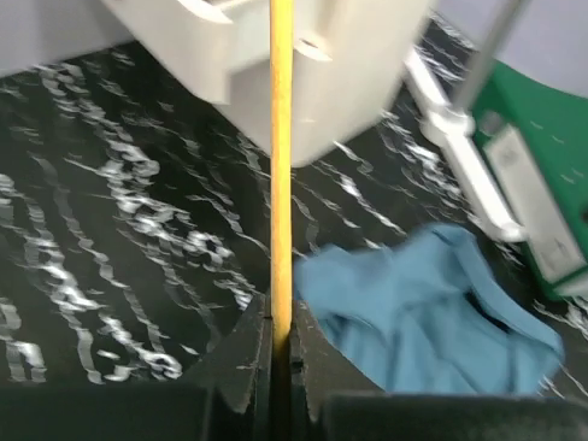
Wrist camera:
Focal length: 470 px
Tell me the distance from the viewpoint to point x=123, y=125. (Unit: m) I'd estimate 0.547m.
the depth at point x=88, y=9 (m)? Close to 0.569m.
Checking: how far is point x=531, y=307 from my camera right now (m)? Roughly 0.507m.
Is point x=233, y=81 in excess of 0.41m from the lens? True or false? True
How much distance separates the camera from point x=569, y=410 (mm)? Close to 33mm.
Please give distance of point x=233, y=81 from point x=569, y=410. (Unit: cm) The distance is about 53.7cm.
